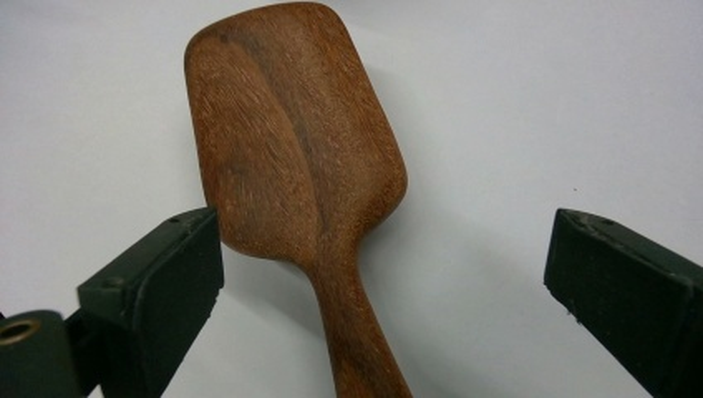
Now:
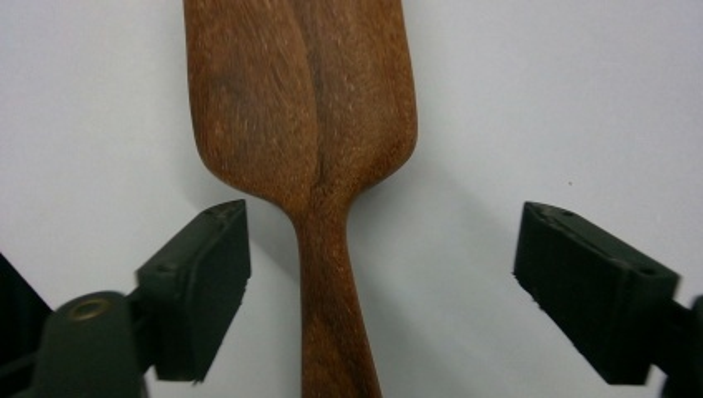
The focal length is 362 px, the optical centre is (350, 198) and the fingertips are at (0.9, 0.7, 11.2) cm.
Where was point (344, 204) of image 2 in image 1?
[350, 247]
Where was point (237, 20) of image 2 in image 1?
[234, 117]
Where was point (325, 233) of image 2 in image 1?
[337, 276]
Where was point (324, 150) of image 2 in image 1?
[322, 201]
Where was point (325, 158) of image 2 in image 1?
[324, 208]
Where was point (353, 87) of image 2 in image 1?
[338, 144]
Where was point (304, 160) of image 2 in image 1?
[306, 213]
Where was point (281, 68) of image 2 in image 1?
[273, 144]
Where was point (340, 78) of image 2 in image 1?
[325, 140]
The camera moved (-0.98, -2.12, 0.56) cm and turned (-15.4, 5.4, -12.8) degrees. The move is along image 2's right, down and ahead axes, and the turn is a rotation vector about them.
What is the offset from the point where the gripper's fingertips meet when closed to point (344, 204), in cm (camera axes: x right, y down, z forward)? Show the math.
Same point in image 1: (350, 247)
Lens distortion: small
With the camera's turn undone = (350, 247) rotated by (15.4, -5.4, 12.8) degrees = (316, 145)
Disparity in y = 145 − 204 = -59 px
Pixels from centre = 145 − 198 = -53 px
Depth = (focal length × move down − pixels from centre × move ahead) ÷ disparity = (362 × (-2.12) − (-53) × 0.56) ÷ (-59) = (-767.44 − (-29.68)) ÷ (-59) = -737.76 ÷ (-59) = 12.5 cm
Right of the camera = (x − centre x) × depth ÷ focal length = (344 − 350) × 12.5 ÷ 362 = -0.2 cm
Down from the camera = (y − centre y) × depth ÷ focal length = (204 − 198) × 12.5 ÷ 362 = 0.2 cm
Offset = (right, down, depth) − fingertips = (-0.2, 0.2, 12.5) − (0.9, 0.7, 11.2) = (-1.1, -0.5, 1.3) cm
Would the fingertips close on that exact spot? maybe
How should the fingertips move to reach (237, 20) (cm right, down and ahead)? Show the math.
Same point in image 1: (234, 117)
Lens distortion: small
With the camera's turn undone = (234, 117) rotated by (15.4, -5.4, 12.8) degrees = (215, -32)
Disparity in y = -32 − 20 = -52 px
Pixels from centre = -32 − 198 = -230 px
Depth = (focal length × move down − pixels from centre × move ahead) ÷ disparity = (362 × (-2.12) − (-230) × 0.56) ÷ (-52) = (-767.44 − (-128.8)) ÷ (-52) = -638.64 ÷ (-52) = 12.3 cm
Right of the camera = (x − centre x) × depth ÷ focal length = (237 − 350) × 12.3 ÷ 362 = -3.8 cm
Down from the camera = (y − centre y) × depth ÷ focal length = (20 − 198) × 12.3 ÷ 362 = -6.0 cm
Offset = (right, down, depth) − fingertips = (-3.8, -6.0, 12.3) − (0.9, 0.7, 11.2) = (-4.7, -6.7, 1.1) cm
Would the fingertips close on that exact spot? no
